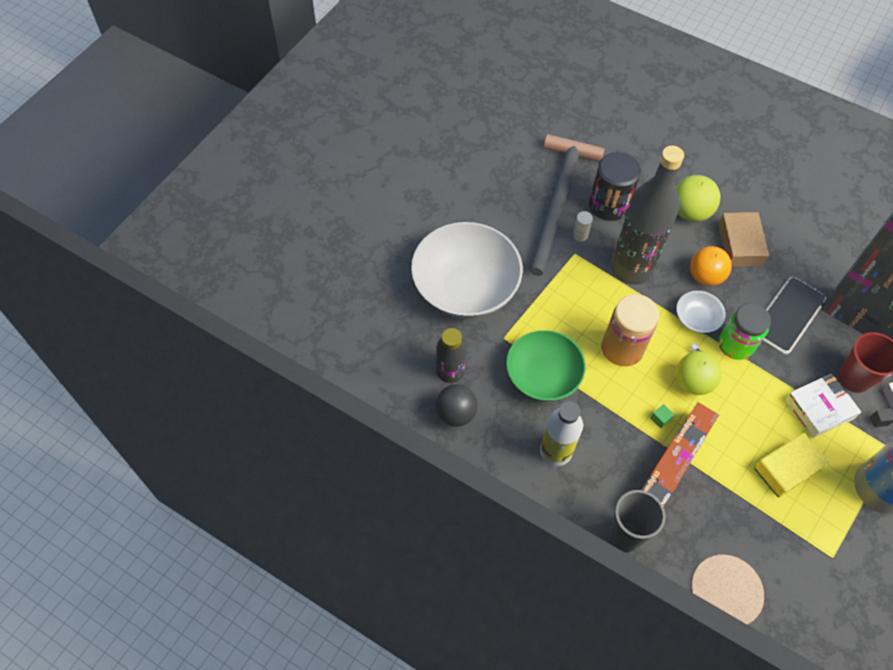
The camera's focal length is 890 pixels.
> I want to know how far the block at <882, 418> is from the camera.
141cm
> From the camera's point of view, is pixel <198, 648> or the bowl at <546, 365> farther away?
Pixel <198, 648>
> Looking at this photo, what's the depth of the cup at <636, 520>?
132cm
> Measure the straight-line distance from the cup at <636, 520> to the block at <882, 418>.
44cm
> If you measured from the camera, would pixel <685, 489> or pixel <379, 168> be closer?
Pixel <685, 489>
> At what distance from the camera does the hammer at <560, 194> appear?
161cm
